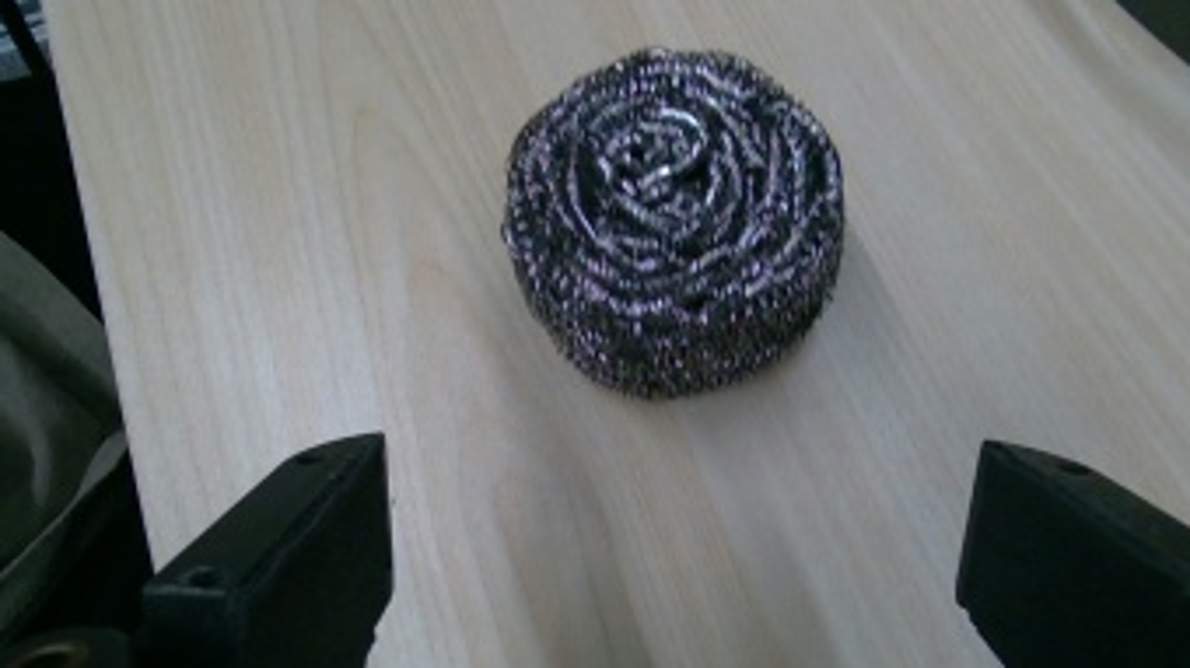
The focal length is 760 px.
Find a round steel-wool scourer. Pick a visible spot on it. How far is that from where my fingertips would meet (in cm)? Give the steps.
Where the fingertips would meet: pixel (660, 477), depth ~ 11.2 cm
Round steel-wool scourer: pixel (677, 187), depth ~ 12.4 cm
Ahead = object depth - fingertip depth = 12.4 - 11.2 = 1.2 cm
Right of the fingertips ~ 0.4 cm
Down from the fingertips ~ -4.7 cm
Total distance = sqrt(ahead**2 + right**2 + down**2) = sqrt(1.2**2 + 0.4**2 + (-4.7)**2) = 4.9 cm
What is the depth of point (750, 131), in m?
0.126
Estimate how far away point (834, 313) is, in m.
0.154
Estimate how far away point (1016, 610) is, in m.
0.086
